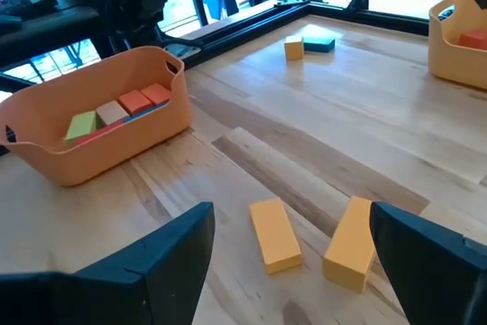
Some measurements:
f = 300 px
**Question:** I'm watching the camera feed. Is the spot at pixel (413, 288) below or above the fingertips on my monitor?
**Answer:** Below.

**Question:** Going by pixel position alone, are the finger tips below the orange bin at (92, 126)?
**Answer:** Yes.

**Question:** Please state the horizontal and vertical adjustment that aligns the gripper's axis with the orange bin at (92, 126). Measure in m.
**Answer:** 0.238 meters left and 0.033 meters down.

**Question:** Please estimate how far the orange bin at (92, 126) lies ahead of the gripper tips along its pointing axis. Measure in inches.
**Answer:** 10.7 inches.

